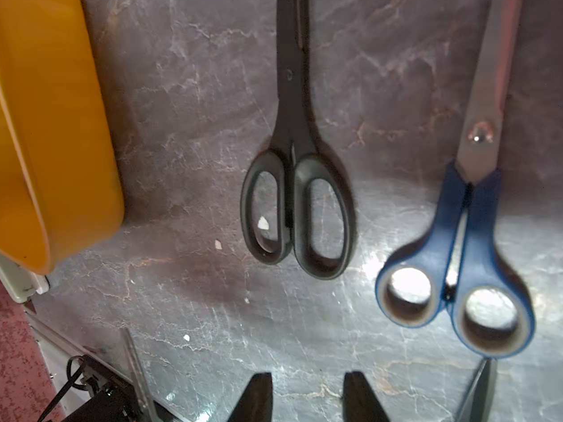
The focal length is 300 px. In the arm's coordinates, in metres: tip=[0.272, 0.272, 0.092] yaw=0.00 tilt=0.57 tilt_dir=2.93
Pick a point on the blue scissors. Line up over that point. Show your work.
Blue scissors: at (473, 178)
Spot straight below the gripper: (379, 284)
Gap right in the picture: about 0.032 m
Gap up in the picture: about 0.054 m
Picture right, in the arm's axes = (cos(yaw), sin(yaw)) = (cos(0.00), sin(0.00)) = (1.000, 0.000)
Picture up, in the arm's axes = (-sin(yaw), cos(yaw)) = (0.000, 1.000)
Move = gap right * picture right + gap up * picture up = 0.032 * (1.000, 0.000) + 0.054 * (0.000, 1.000) = (0.032, 0.054) m
Target = tip + move = (0.272, 0.272) + (0.032, 0.054) = (0.304, 0.326) m
Distance to move = sqrt(0.032^2 + 0.054^2) = 0.063 m
Lined up before moving (within 0.02 m)? 0.063 >= 0.02, so no
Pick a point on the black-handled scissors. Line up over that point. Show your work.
Black-handled scissors: at (292, 159)
Spot straight below the gripper: (379, 284)
Gap right in the picture: about -0.052 m
Gap up in the picture: about 0.054 m
Picture right, in the arm's axes = (cos(yaw), sin(yaw)) = (cos(0.00), sin(0.00)) = (1.000, 0.000)
Picture up, in the arm's axes = (-sin(yaw), cos(yaw)) = (0.000, 1.000)
Move = gap right * picture right + gap up * picture up = -0.052 * (1.000, 0.000) + 0.054 * (0.000, 1.000) = (-0.052, 0.054) m
Target = tip + move = (0.272, 0.272) + (-0.052, 0.054) = (0.220, 0.326) m
Distance to move = sqrt((-0.052)^2 + 0.054^2) = 0.075 m
Lined up before moving (within 0.02 m)? 0.075 >= 0.02, so no
